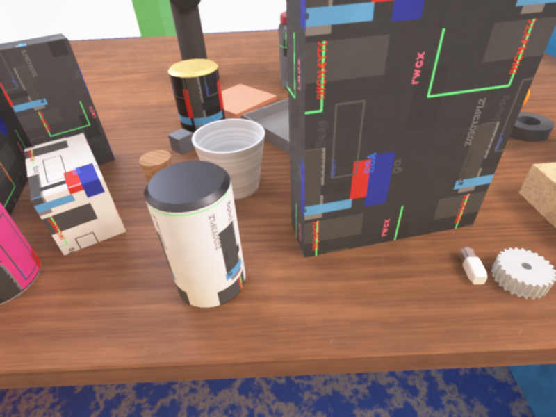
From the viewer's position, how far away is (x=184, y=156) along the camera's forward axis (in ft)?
1.771

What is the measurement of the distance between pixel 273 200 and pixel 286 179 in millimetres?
49

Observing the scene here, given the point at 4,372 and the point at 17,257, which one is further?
the point at 17,257

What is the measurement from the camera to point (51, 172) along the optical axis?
0.373m

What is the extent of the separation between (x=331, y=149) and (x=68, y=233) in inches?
11.41

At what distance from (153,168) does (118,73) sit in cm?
58.8

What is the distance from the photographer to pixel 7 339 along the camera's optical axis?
0.307 m

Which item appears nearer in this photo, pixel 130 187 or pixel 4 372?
pixel 4 372

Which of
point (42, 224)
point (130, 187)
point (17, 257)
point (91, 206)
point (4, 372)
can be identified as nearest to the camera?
point (4, 372)

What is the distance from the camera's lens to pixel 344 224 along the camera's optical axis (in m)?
0.347

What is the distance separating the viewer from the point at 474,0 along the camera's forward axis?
24.0 cm

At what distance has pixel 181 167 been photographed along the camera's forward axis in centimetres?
28.4

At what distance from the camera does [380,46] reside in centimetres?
24.6

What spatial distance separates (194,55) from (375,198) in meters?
0.571

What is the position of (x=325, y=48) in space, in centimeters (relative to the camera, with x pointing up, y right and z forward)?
(10.8, 3.2, 23.9)

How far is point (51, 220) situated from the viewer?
0.356 metres

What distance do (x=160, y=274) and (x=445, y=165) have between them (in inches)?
11.69

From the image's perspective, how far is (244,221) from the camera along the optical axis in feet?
1.362

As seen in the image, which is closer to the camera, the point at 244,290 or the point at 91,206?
the point at 244,290

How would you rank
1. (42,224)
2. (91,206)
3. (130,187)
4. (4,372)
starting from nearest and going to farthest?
(4,372), (91,206), (42,224), (130,187)

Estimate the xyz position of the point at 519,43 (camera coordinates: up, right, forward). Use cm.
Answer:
(12.6, 18.4, 26.7)

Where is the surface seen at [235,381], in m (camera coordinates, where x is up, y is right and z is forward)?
(-0.518, -0.128, 1.049)

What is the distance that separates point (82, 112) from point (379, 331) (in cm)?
46.1
